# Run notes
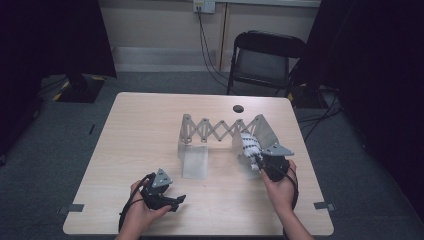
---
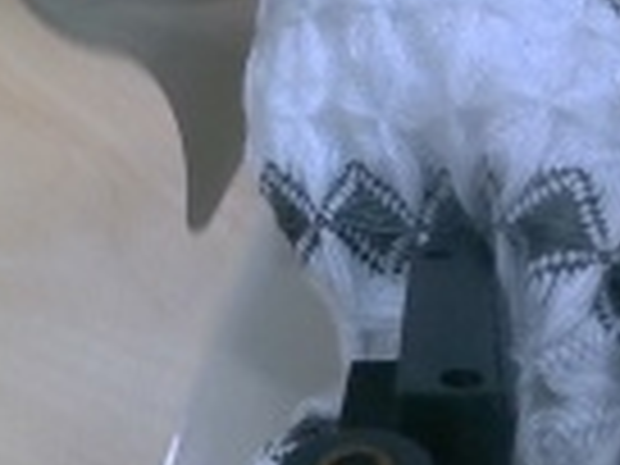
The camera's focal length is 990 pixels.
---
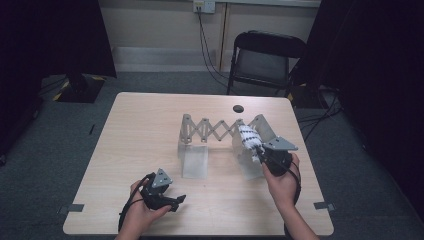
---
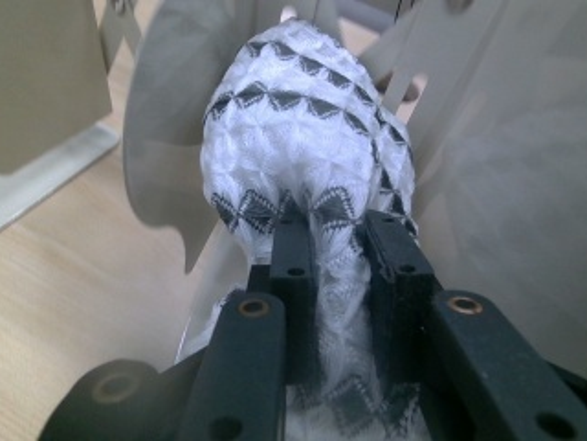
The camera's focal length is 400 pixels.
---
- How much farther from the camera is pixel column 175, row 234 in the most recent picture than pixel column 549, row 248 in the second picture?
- 0.138 metres
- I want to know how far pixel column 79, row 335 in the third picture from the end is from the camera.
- 0.186 metres
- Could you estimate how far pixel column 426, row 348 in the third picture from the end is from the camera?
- 0.079 metres
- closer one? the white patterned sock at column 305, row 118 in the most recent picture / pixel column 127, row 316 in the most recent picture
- The white patterned sock at column 305, row 118 in the most recent picture
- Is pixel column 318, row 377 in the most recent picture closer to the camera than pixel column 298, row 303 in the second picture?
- Yes
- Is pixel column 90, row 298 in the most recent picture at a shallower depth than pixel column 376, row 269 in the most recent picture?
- No
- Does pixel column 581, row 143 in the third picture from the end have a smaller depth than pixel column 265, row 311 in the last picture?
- No
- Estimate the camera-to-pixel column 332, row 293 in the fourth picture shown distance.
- 0.088 metres
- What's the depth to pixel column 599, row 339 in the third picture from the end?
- 0.088 metres
